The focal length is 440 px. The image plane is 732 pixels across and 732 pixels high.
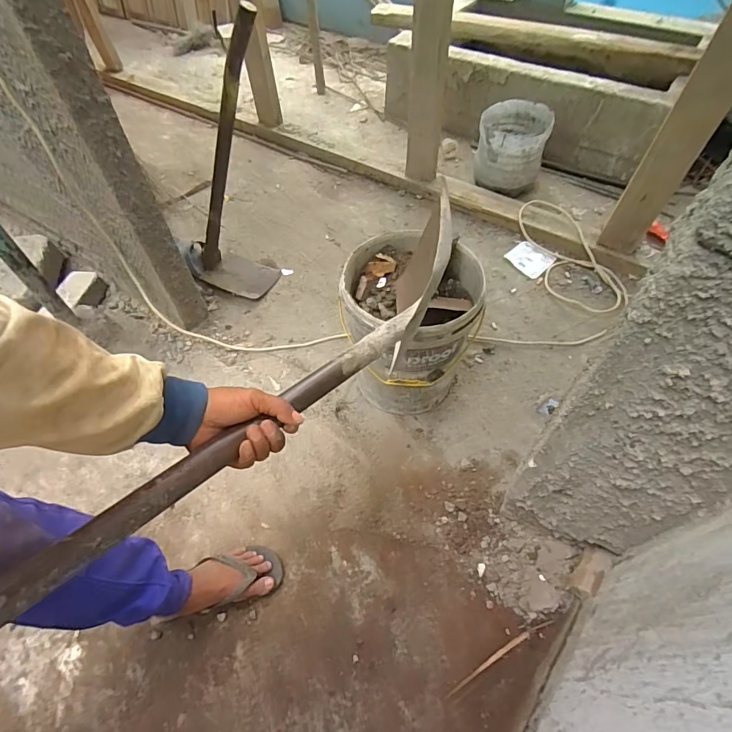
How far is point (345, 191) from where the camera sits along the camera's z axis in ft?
5.522

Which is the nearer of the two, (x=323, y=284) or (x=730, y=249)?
(x=730, y=249)

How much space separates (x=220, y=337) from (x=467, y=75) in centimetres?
139.4

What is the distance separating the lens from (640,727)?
0.411 metres

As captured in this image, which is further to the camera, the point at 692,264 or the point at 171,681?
the point at 171,681

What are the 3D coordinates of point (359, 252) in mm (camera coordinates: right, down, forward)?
(-16, -255, 981)

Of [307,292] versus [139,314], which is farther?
[307,292]

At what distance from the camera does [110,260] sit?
1197 millimetres

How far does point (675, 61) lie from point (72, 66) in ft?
6.248

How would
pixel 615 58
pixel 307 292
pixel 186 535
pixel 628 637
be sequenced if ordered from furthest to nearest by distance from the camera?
pixel 615 58 → pixel 307 292 → pixel 186 535 → pixel 628 637

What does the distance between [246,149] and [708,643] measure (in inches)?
81.33

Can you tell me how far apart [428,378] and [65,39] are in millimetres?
893

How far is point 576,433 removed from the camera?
57.5 centimetres

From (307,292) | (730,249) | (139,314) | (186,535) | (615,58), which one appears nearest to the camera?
(730,249)

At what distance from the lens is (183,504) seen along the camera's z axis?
100.8 cm

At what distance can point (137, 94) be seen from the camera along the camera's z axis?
2.165 meters

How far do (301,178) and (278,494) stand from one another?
1.306 metres

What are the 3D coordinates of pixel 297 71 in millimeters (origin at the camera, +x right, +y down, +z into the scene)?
(-365, -1566, 2316)

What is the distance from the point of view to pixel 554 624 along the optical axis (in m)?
0.801

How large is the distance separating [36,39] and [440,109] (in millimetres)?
1087

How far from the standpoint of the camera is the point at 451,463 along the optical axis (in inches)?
41.83

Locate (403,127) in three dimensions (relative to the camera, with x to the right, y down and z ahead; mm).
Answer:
(166, -1051, 1917)

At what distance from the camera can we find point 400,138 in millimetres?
1888
